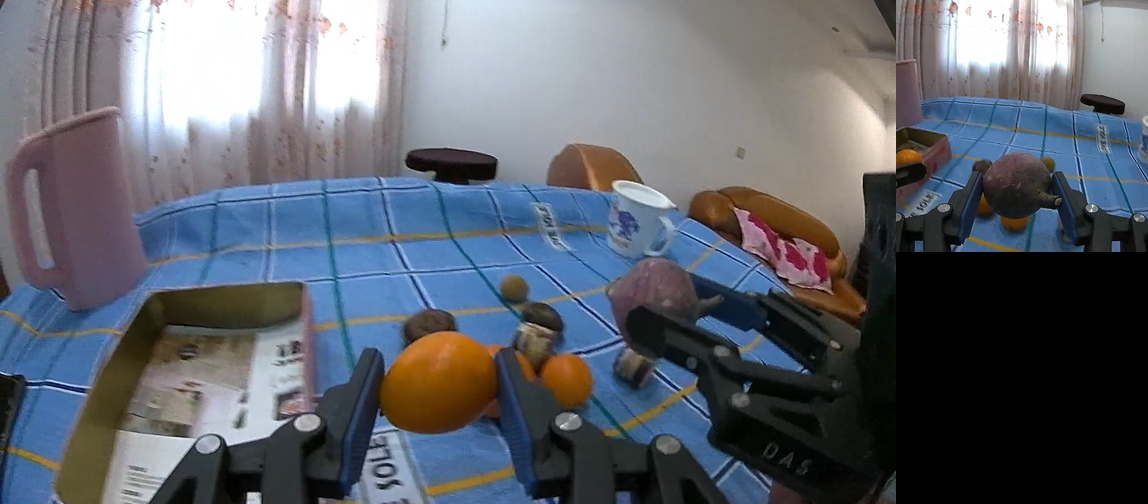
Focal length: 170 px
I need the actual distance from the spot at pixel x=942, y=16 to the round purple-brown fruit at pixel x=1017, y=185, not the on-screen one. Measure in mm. 1289
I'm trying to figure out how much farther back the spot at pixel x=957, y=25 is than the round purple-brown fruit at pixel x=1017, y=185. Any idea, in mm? 901
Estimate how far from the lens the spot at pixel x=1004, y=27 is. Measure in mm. 1318
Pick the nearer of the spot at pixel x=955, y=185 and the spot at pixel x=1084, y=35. spot at pixel x=955, y=185
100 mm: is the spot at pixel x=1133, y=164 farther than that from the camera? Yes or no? yes
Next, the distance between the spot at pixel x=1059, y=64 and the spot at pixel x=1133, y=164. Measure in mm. 1939
